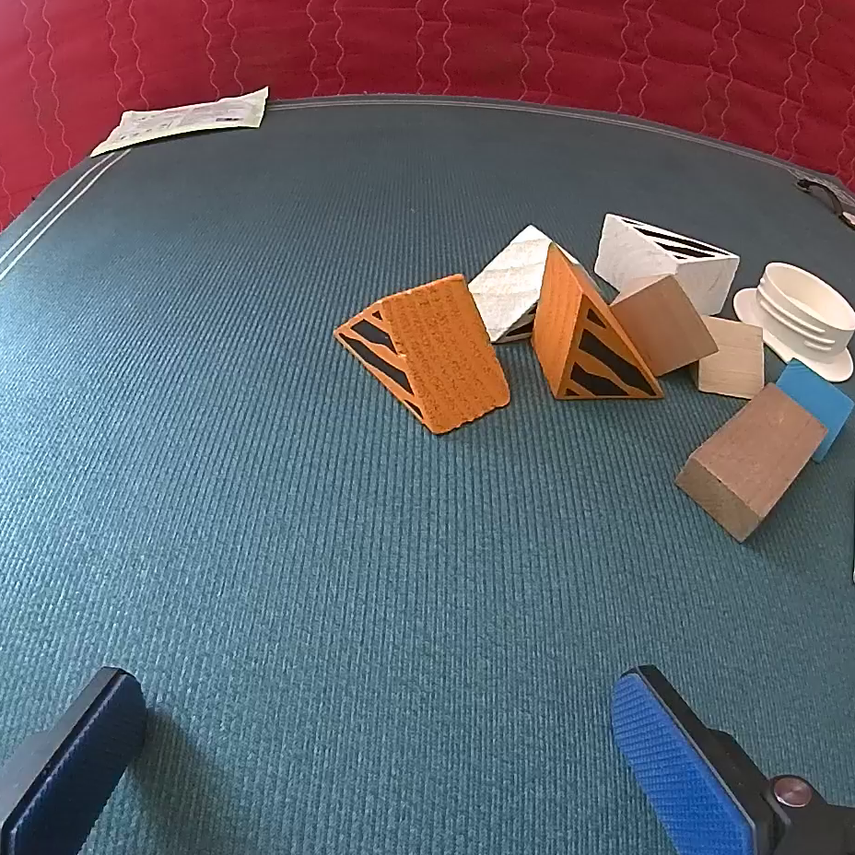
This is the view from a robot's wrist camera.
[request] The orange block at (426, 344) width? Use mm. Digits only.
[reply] 34
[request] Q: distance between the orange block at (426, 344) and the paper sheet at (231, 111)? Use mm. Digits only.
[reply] 391
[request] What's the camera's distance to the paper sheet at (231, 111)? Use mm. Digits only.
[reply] 380
